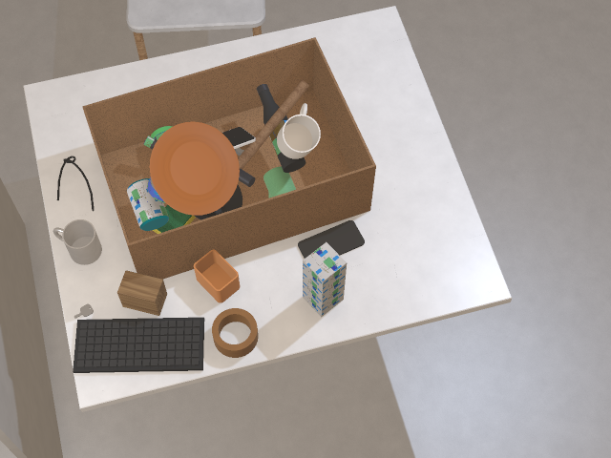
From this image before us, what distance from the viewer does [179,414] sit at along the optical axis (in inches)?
120.78

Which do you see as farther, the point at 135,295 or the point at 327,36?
the point at 327,36

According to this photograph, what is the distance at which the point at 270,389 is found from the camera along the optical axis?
3.105 m

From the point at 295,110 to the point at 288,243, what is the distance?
396 millimetres

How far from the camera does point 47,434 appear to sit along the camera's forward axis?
283.1 cm

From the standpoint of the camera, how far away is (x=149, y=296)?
234.2cm

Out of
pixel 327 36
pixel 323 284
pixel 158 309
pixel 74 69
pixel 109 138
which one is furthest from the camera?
pixel 74 69

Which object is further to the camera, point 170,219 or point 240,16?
point 240,16

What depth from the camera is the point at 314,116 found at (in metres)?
2.672

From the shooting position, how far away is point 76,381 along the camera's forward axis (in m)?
2.337

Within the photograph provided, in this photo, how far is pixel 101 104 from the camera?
2.436m

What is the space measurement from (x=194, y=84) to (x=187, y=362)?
2.252 feet

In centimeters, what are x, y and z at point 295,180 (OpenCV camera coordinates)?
(-2.6, -12.3, 258.2)

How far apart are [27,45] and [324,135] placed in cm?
157.0

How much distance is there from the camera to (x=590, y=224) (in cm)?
337.2

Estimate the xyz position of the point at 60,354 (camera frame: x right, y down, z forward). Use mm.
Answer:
(-766, 393, 3155)

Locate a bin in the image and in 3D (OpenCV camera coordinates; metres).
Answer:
[217,276], at (-0.215, 0.115, 2.458)

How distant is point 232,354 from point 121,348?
260 millimetres
